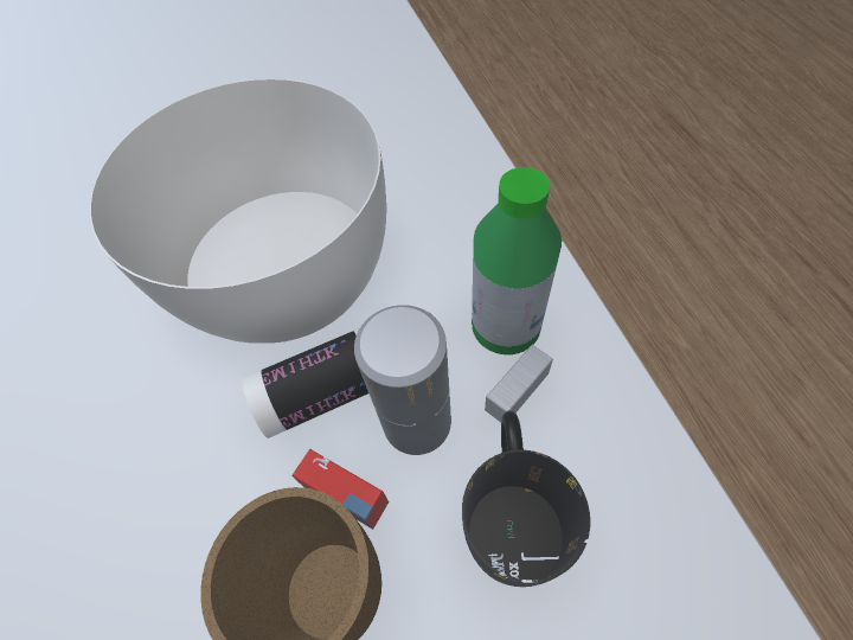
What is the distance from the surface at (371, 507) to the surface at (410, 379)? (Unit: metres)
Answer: roughly 0.113m
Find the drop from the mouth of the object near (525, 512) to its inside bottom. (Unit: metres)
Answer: roughly 0.069m
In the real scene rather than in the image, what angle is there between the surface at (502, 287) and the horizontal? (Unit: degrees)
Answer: roughly 90 deg
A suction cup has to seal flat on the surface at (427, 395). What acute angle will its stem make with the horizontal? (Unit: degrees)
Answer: roughly 0 deg
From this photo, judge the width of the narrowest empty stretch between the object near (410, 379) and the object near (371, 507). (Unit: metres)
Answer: roughly 0.035m
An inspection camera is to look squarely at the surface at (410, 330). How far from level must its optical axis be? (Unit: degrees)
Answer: roughly 90 deg
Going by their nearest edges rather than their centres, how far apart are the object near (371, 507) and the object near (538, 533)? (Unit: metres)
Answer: roughly 0.056m
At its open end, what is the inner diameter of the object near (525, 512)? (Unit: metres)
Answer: roughly 0.070m
